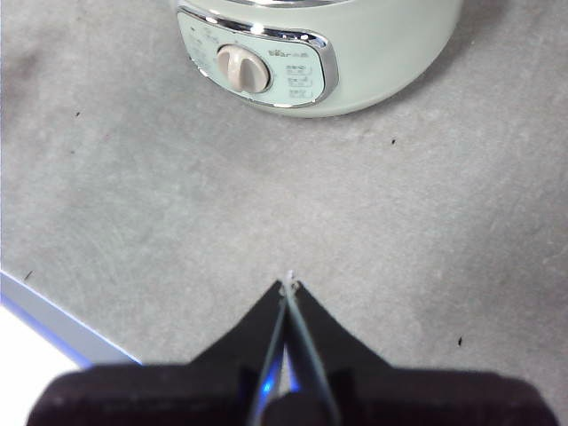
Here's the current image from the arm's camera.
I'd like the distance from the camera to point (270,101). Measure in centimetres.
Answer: 30.6
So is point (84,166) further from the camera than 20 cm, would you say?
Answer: Yes.
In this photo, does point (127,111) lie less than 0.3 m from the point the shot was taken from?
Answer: No.
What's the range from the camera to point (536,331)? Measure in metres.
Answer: 0.283
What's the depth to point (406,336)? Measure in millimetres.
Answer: 293
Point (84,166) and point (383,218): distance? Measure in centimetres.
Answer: 27.5
